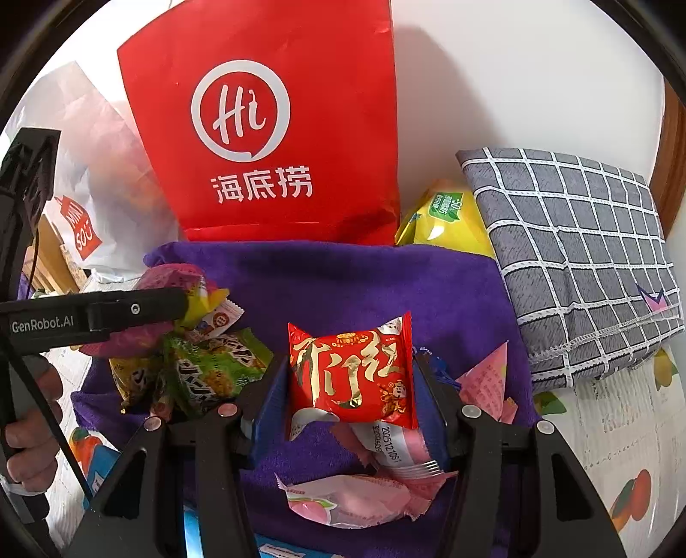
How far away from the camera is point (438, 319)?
0.19m

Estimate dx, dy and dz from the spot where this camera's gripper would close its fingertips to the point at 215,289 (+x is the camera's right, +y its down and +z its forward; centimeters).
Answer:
(-7.7, -3.8, 0.8)

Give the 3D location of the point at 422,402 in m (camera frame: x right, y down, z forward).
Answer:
(0.028, 0.041, 0.089)

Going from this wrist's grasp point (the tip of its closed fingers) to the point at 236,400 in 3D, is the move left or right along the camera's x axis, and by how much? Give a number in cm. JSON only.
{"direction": "left", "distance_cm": 4.0}

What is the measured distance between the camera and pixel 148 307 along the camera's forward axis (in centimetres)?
10.5

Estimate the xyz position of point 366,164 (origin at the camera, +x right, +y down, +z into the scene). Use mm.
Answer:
(13, -91, 172)

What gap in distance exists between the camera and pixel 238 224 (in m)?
0.23

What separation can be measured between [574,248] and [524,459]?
213 mm

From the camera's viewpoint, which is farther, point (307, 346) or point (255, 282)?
point (255, 282)

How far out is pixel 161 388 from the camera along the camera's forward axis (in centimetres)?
14.3

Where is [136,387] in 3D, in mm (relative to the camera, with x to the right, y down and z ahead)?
(-144, 65, 128)

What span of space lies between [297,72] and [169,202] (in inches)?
7.16

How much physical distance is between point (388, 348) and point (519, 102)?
31.1cm

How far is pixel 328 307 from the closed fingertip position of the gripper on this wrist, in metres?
0.09

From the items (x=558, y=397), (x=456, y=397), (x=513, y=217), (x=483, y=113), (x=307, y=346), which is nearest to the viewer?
(x=456, y=397)

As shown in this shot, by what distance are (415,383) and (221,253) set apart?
0.22m

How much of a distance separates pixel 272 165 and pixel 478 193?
17.5cm

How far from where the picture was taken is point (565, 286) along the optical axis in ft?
0.52

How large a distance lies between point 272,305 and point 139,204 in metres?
0.20

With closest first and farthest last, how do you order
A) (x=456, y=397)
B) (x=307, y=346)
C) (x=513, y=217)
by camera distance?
(x=456, y=397) < (x=307, y=346) < (x=513, y=217)

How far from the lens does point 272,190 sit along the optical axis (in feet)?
0.64

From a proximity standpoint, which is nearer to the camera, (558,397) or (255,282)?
(558,397)

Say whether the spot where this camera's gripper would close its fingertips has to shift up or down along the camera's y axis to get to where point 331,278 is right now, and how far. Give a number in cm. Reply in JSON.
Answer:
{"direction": "up", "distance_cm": 4.8}

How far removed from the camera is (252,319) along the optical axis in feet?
0.69

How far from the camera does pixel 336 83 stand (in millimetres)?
128

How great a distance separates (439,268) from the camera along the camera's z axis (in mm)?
198

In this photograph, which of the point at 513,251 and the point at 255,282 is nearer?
the point at 513,251
